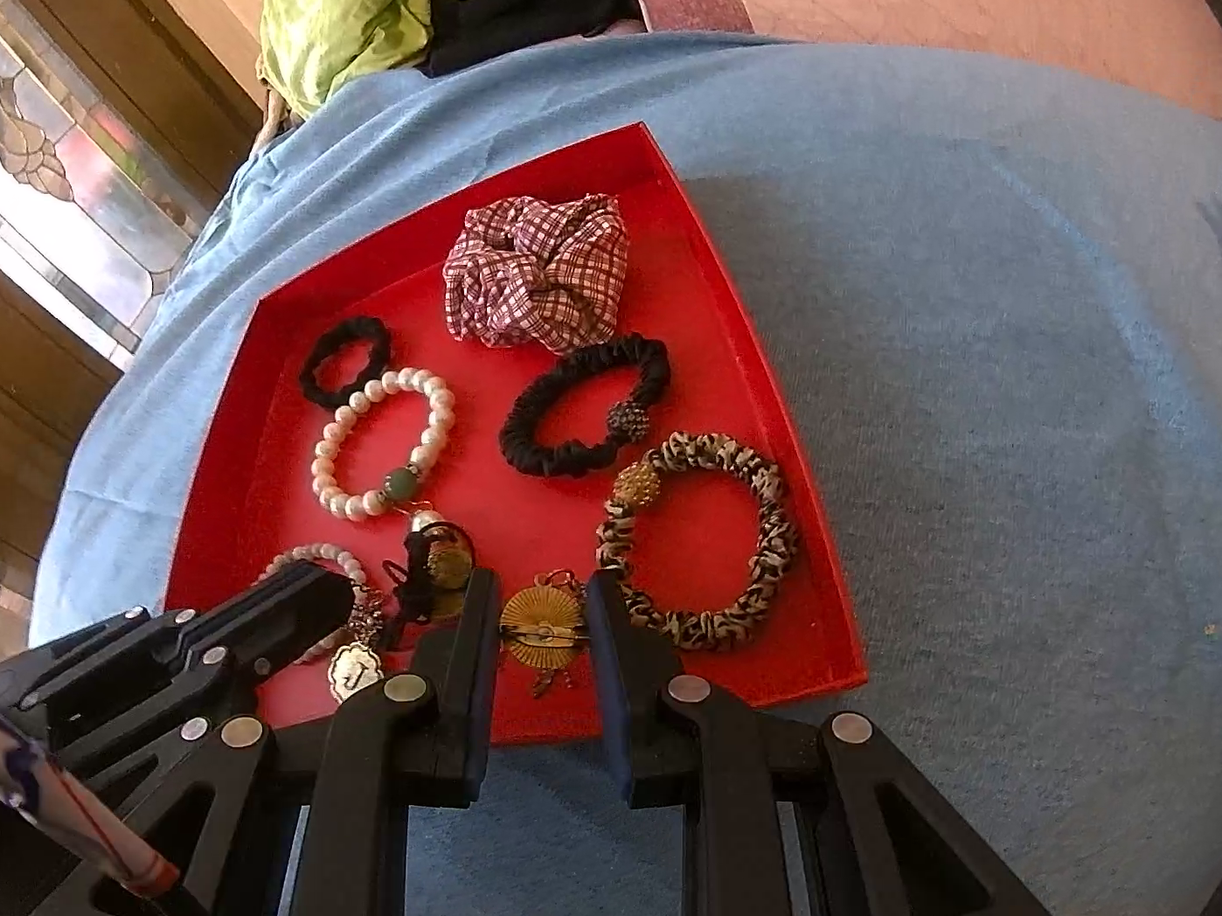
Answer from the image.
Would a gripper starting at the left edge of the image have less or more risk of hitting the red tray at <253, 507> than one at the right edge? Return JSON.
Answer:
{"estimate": "more"}
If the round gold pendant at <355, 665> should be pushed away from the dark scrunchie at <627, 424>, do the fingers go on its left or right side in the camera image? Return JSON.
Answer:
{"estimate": "right"}
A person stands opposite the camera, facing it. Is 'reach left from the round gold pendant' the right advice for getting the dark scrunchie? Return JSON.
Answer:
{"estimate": "yes"}
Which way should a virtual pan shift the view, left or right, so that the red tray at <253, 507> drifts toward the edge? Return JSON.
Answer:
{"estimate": "right"}
